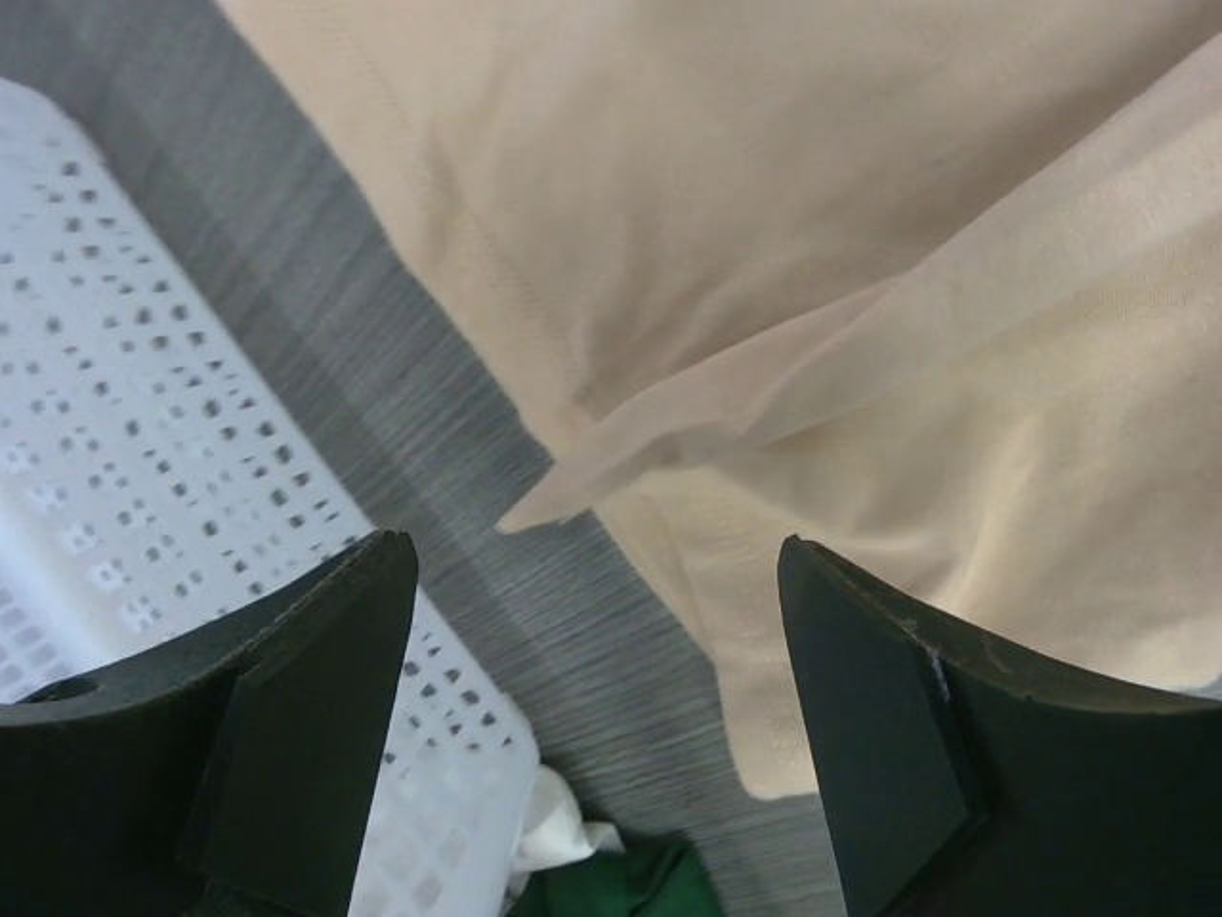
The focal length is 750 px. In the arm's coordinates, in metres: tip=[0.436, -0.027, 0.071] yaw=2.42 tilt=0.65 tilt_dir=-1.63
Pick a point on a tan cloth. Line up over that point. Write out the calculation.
Tan cloth: pixel (854, 276)
Spot straight below the gripper: (678, 472)
Gap right in the picture ≈ 0.036 m
Gap up in the picture ≈ 0.049 m
Picture right, in the arm's axes = (cos(yaw), sin(yaw)) = (cos(2.42), sin(2.42)) = (-0.751, 0.661)
Picture up, in the arm's axes = (-sin(yaw), cos(yaw)) = (-0.661, -0.751)
Move = gap right × picture right + gap up × picture up = 0.036 × (-0.751, 0.661) + 0.049 × (-0.661, -0.751) = (-0.059, -0.013) m
New position = tip + move = (0.436, -0.027) + (-0.059, -0.013) = (0.377, -0.040) m
Length of the move = √((-0.059)² + (-0.013)²) = 0.060 m
Lined up before moving (within 0.02 m)? 0.060 ≥ 0.02, so no
